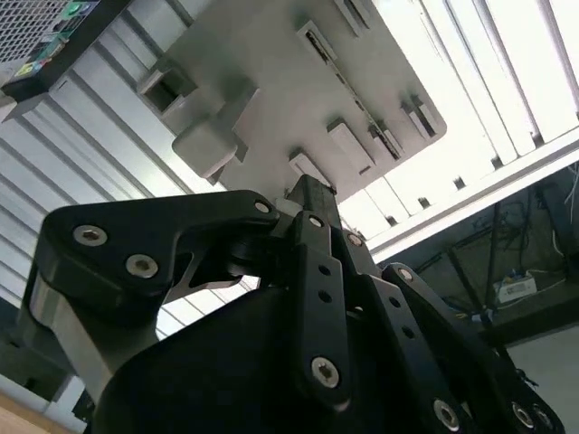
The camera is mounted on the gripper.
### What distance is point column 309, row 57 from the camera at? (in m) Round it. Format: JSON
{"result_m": 0.31}

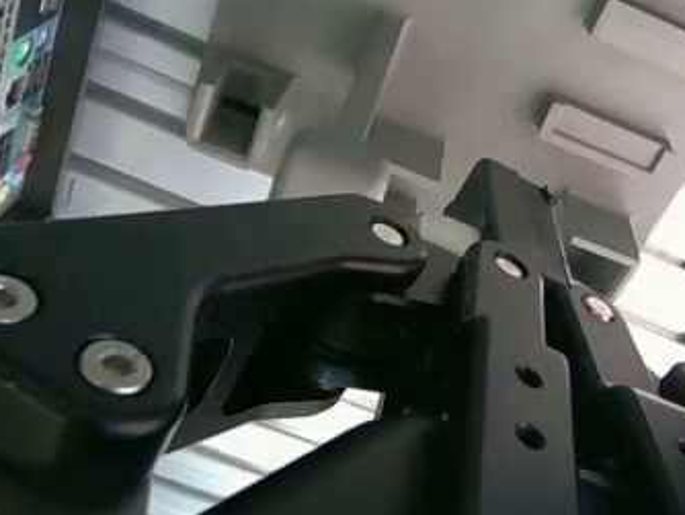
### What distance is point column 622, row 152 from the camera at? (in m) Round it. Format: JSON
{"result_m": 0.34}

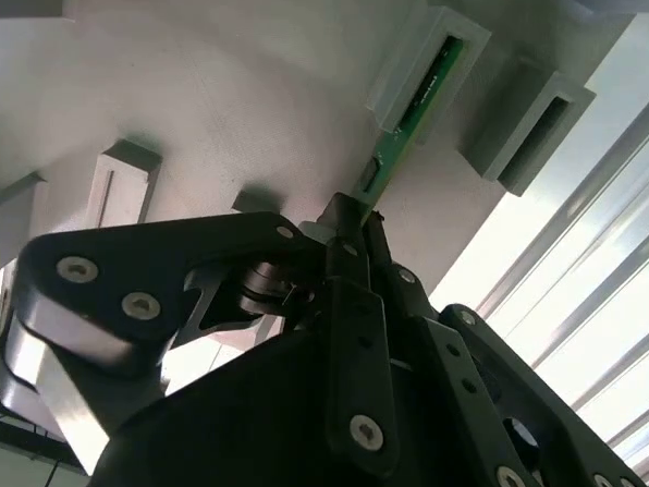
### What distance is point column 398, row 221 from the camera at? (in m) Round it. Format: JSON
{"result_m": 0.16}

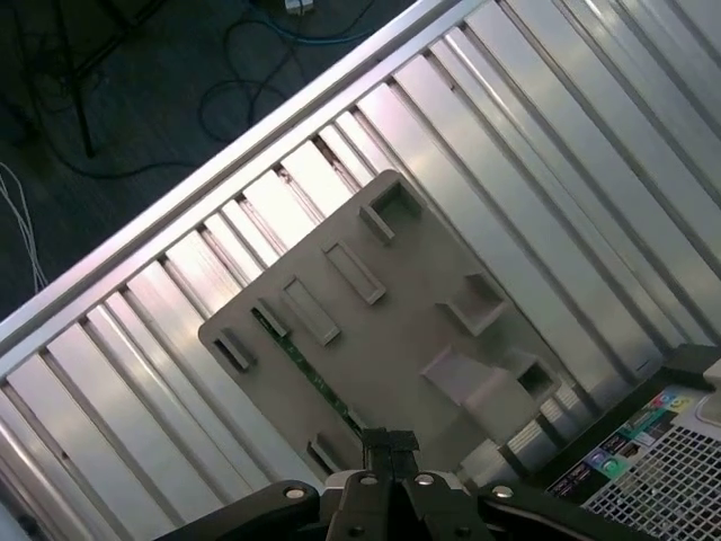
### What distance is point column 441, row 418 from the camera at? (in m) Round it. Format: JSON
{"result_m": 0.35}

